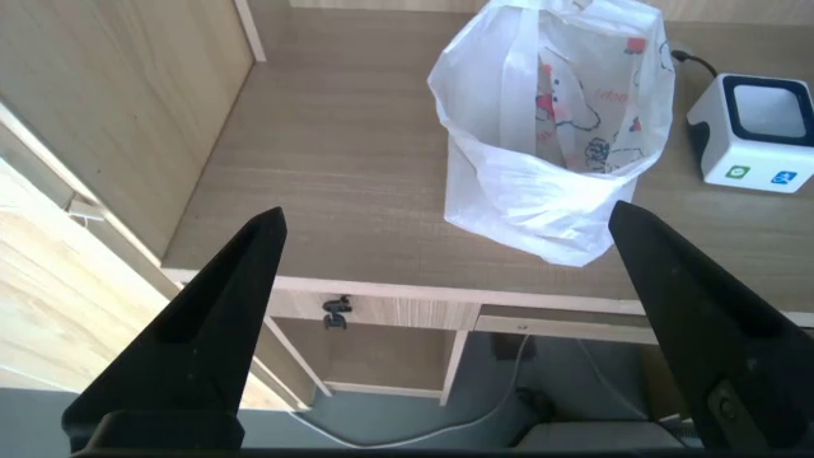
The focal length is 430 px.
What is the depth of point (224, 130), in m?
0.495
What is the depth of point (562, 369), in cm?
101.0
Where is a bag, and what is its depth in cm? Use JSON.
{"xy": [552, 80], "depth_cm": 50.4}
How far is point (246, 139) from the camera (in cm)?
48.7
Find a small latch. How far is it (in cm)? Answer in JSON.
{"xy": [337, 305], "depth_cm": 42.4}
